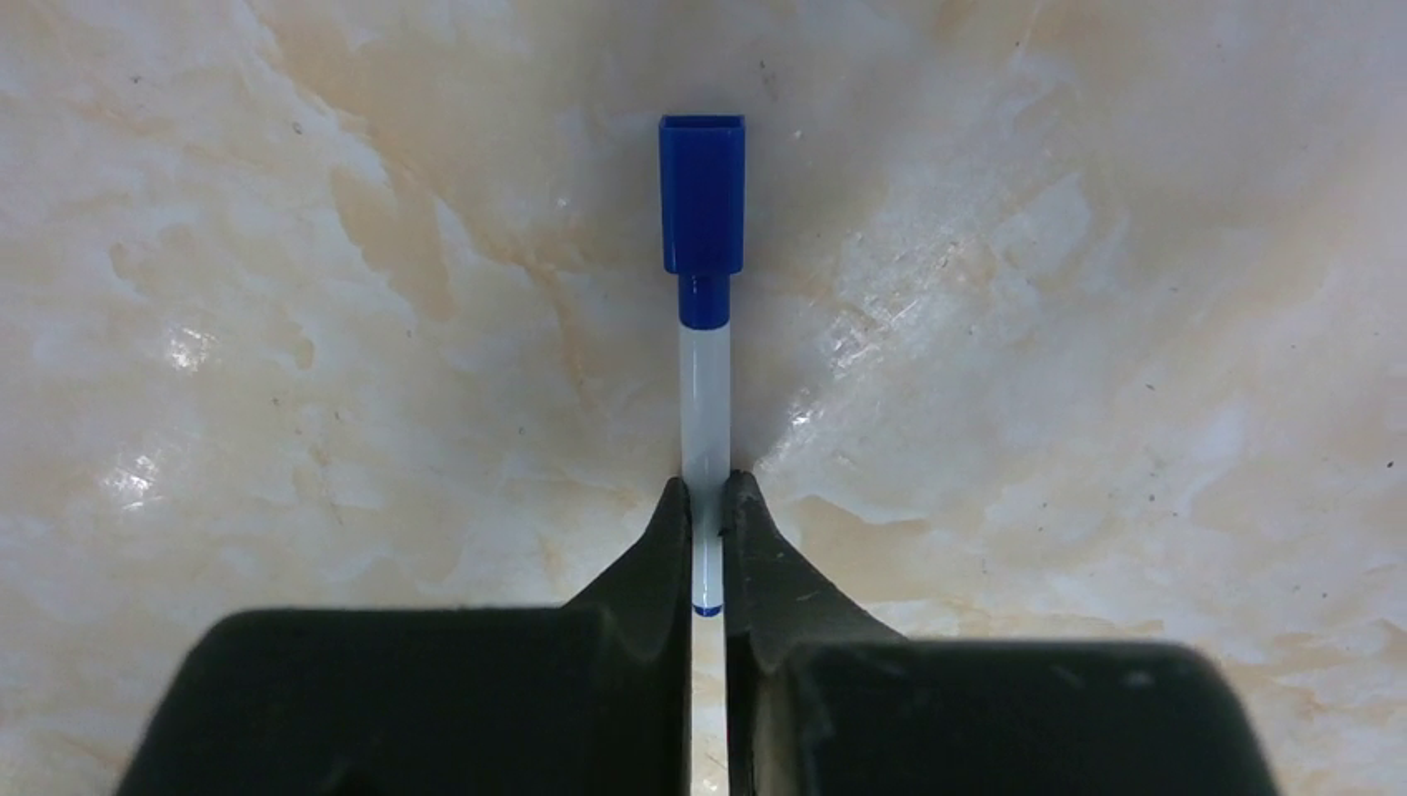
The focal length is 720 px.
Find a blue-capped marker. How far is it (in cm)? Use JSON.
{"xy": [701, 140], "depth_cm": 10.8}
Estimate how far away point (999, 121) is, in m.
0.117
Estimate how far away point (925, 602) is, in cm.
17.0
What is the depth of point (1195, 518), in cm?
15.9
